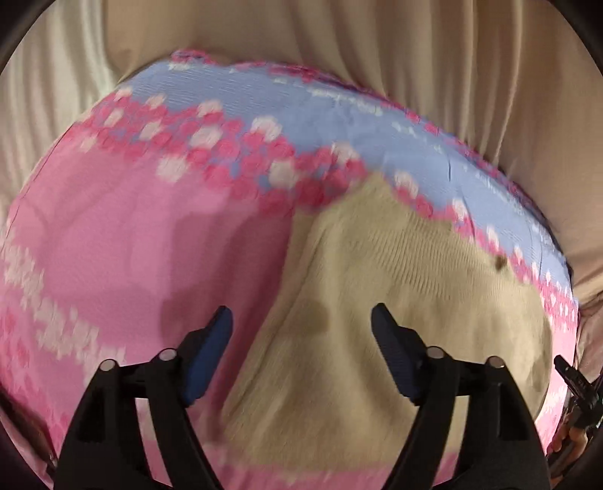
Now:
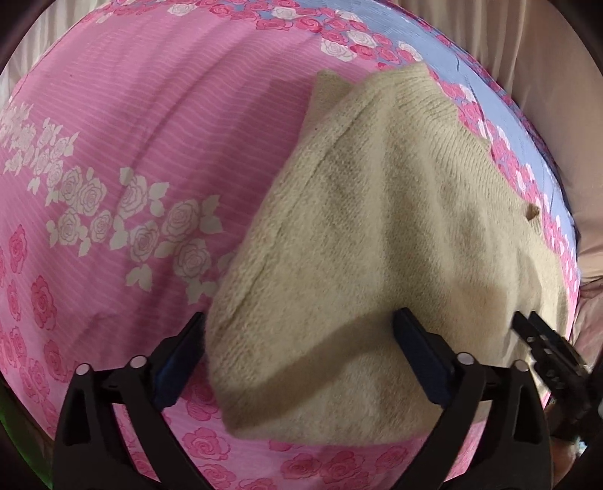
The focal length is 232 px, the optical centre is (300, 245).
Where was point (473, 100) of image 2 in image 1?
[465, 214]
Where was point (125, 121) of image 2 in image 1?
hidden
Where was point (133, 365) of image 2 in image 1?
on the gripper
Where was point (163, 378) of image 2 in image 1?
on the gripper
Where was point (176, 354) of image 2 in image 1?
on the gripper
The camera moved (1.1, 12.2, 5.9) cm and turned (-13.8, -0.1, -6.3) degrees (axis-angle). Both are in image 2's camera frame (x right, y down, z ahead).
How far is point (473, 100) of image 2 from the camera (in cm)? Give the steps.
In image 1: (465, 214)
Lens distortion: too large to triangulate
Depth by eye: about 21.4 cm
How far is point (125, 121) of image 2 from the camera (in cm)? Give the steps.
In image 1: hidden, so can't triangulate
Depth by eye: about 10.8 cm
